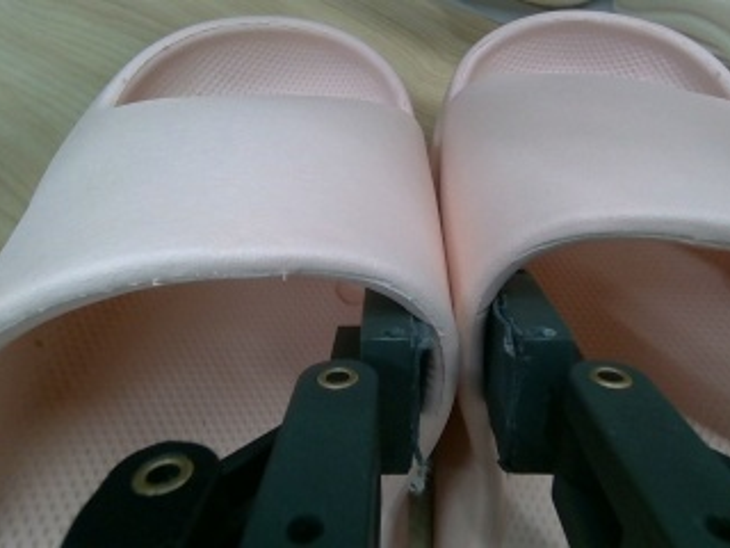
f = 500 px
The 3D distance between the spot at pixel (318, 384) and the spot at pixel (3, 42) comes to 0.32 m.
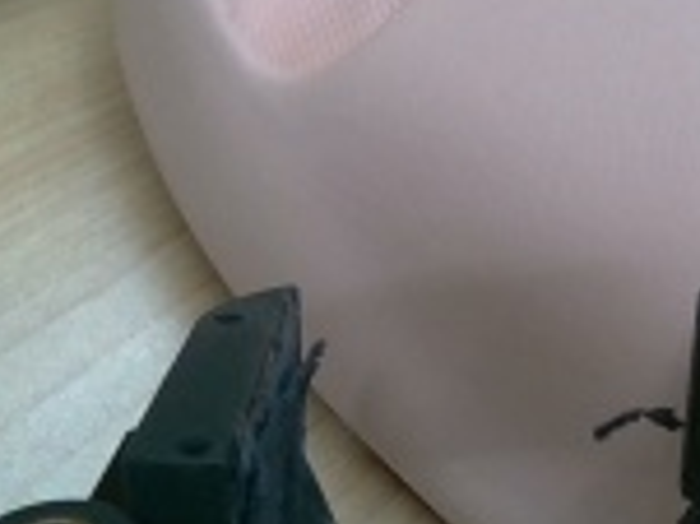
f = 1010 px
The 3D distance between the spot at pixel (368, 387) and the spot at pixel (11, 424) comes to 0.05 m.
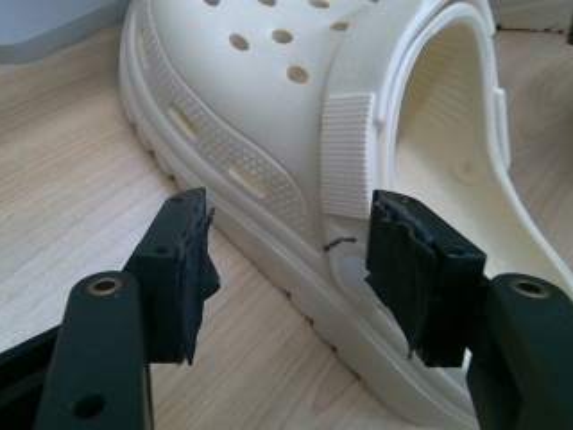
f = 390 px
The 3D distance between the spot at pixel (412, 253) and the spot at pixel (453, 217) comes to 0.11 m.
